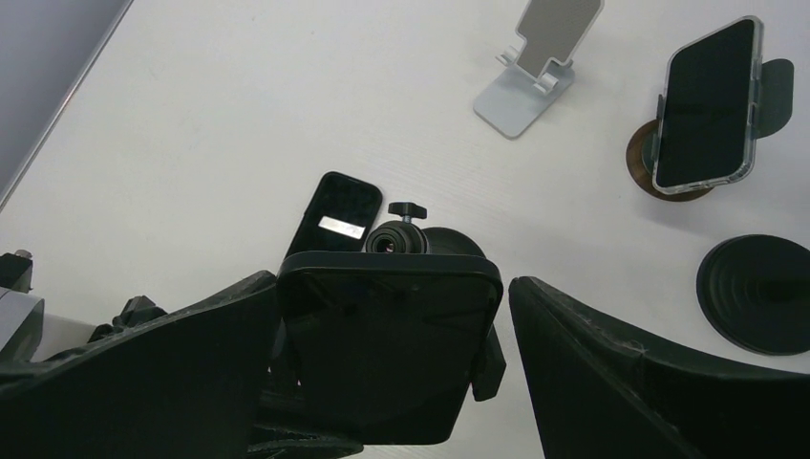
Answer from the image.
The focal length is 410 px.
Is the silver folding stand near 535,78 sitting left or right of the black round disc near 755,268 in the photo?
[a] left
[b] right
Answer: a
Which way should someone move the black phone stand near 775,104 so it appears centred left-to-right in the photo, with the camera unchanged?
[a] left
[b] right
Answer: a
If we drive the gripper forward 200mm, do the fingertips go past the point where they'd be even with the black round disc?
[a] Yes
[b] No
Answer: a
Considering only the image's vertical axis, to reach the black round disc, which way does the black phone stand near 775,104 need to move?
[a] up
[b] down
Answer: b
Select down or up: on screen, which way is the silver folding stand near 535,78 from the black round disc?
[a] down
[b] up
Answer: b
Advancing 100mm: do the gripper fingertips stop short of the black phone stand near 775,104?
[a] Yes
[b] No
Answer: a
